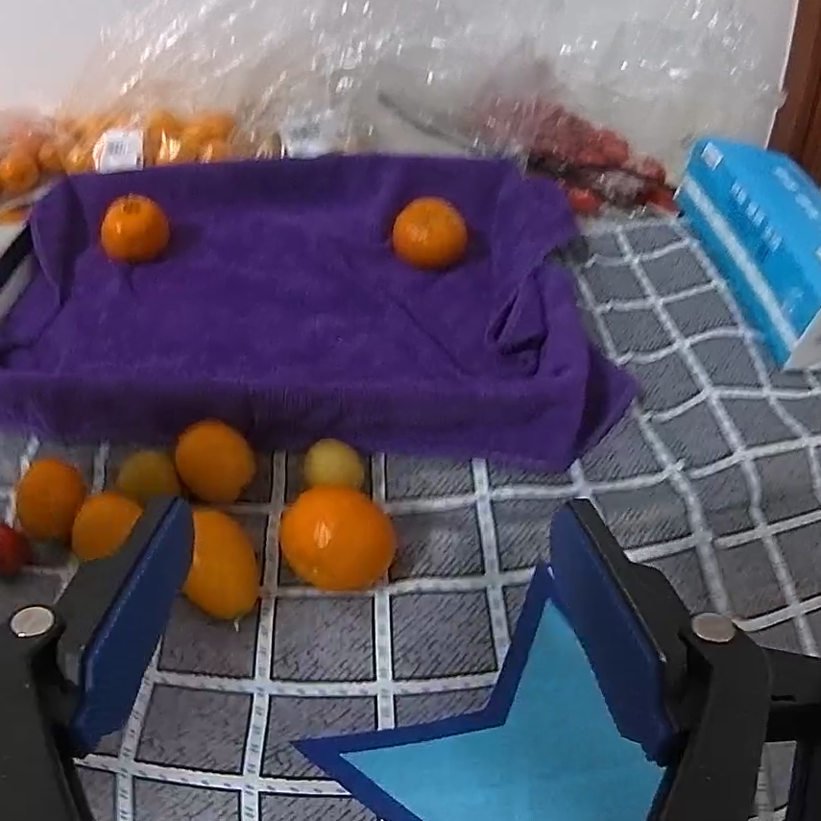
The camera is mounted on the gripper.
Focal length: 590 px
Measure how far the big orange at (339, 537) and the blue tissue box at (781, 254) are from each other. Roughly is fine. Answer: It comes to 27 centimetres.
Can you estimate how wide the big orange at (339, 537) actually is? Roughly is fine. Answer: Approximately 4 centimetres.
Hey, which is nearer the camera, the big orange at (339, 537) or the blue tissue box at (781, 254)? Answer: The big orange is closer to the camera.
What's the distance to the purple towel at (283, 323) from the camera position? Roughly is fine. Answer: Around 31 centimetres.
